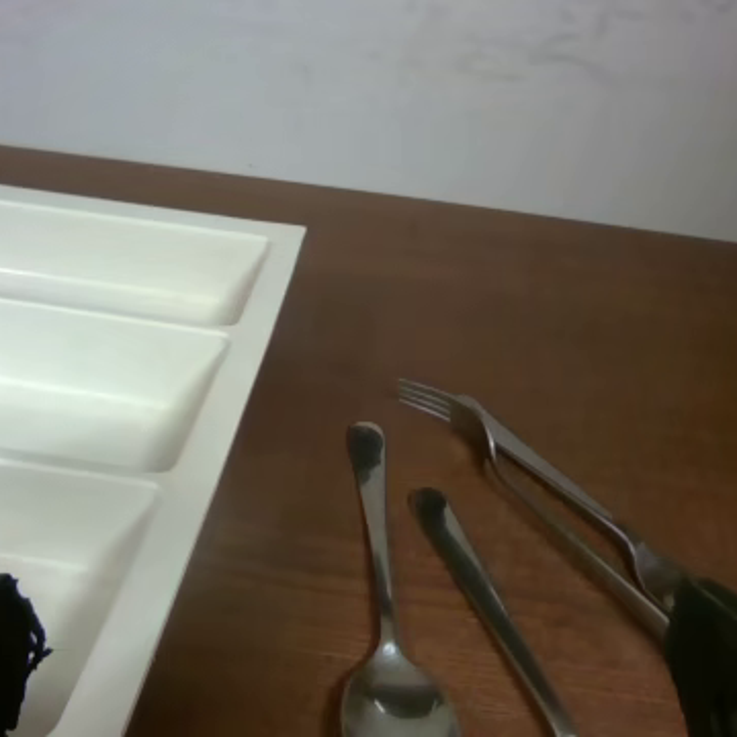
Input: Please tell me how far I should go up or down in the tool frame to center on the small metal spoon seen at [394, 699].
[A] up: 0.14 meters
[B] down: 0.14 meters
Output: B
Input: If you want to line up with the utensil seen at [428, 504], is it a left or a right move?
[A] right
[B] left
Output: A
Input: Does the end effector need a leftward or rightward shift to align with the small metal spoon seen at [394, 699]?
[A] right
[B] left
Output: A
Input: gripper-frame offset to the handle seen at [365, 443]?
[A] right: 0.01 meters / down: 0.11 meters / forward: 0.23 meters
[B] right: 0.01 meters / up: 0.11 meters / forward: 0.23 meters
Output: A
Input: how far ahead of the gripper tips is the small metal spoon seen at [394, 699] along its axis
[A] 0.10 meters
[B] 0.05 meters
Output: A
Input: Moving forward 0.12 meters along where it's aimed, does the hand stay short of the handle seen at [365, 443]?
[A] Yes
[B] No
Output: A
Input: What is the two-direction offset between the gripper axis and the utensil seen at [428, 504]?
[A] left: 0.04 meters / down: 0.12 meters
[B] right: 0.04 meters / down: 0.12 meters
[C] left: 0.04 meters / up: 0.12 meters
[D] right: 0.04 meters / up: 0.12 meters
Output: B
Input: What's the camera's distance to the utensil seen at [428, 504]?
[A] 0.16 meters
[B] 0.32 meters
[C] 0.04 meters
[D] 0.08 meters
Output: B
